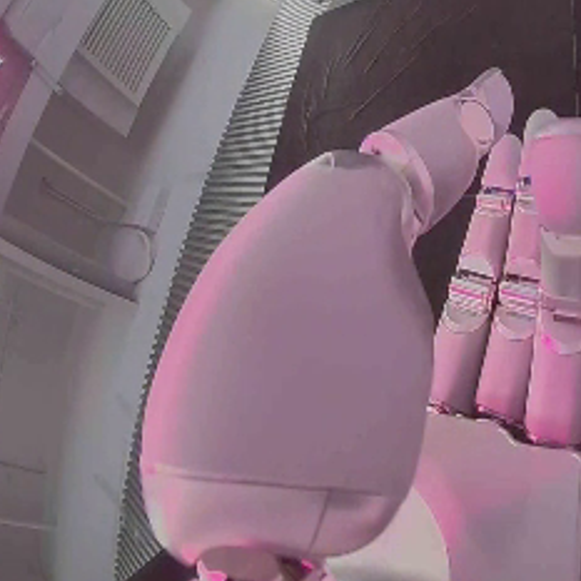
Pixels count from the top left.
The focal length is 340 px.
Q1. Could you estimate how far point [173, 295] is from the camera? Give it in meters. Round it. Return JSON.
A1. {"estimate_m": 1.4}

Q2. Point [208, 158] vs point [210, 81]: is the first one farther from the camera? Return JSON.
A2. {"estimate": false}

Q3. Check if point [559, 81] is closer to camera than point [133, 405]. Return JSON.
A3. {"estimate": true}

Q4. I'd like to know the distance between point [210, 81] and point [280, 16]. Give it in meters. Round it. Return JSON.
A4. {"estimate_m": 0.5}

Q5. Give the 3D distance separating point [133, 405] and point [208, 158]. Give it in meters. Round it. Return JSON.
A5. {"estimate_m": 0.9}

